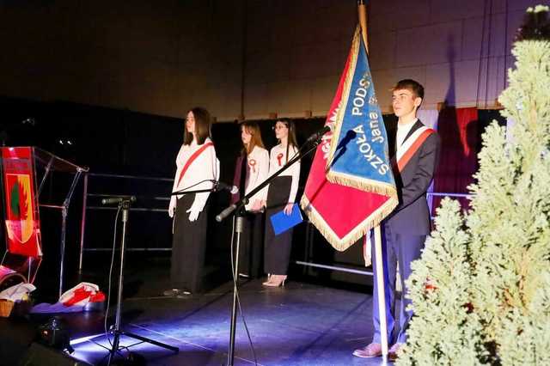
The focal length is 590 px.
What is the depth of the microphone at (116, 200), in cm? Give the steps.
Opposite edges: (101, 201), (136, 199)
True size across the line of sight ≈ 18.8 cm
Apparent size = √((136 − 101)² + (201 − 199)²) = 35 px
Depth = focal length × true size / apparent size = 590 × 18.8 / 35 = 316.9 cm
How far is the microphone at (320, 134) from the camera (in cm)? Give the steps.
Opposite edges: (308, 141), (330, 126)
True size across the line of sight ≈ 12.1 cm
Apparent size = √((330 − 308)² + (141 − 126)²) = 27 px
Depth = focal length × true size / apparent size = 590 × 12.1 / 27 = 264.4 cm
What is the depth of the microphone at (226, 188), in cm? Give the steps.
Opposite edges: (213, 185), (239, 190)
True size across the line of sight ≈ 16.5 cm
Apparent size = √((239 − 213)² + (190 − 185)²) = 26 px
Depth = focal length × true size / apparent size = 590 × 16.5 / 26 = 374.4 cm
